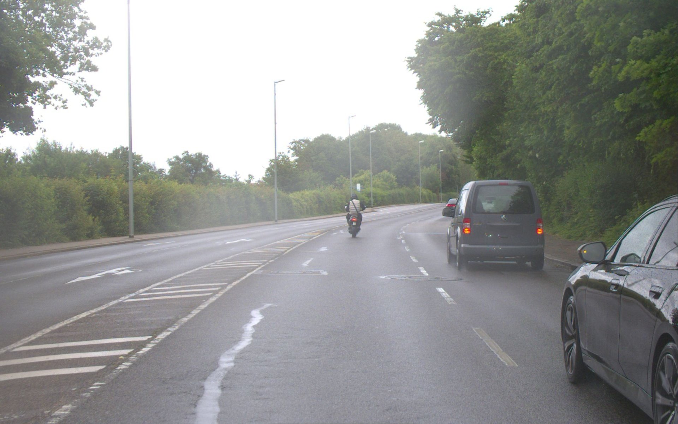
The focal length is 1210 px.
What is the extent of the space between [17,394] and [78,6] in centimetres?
3095

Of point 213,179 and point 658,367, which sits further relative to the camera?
point 213,179

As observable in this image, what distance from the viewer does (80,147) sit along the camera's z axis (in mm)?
63759

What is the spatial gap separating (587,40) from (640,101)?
433 centimetres

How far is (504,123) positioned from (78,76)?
863 inches

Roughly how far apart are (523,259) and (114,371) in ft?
57.4

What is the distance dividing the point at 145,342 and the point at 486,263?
13089 millimetres

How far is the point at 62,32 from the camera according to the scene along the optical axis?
3603 centimetres

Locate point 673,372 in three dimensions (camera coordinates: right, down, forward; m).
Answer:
(1.79, 0.87, 6.43)

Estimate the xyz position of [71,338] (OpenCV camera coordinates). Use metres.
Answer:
(-2.54, 1.24, 11.57)

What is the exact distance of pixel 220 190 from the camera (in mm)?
74048

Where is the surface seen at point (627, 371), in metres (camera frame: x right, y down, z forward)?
(1.89, 1.06, 7.85)

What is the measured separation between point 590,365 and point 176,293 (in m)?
8.72

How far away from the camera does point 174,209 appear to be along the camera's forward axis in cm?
6067

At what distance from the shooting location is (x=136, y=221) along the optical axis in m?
54.0

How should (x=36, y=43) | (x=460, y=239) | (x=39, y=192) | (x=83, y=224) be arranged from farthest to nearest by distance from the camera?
(x=83, y=224) → (x=39, y=192) → (x=36, y=43) → (x=460, y=239)

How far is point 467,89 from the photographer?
52.6 metres

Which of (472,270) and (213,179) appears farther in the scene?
(213,179)

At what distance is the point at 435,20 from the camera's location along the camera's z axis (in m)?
54.8

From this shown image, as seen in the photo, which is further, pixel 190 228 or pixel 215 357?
pixel 190 228

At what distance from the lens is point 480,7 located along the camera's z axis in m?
53.9

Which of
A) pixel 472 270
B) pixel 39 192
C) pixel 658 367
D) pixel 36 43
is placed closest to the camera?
pixel 658 367

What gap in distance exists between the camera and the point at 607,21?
23352 mm
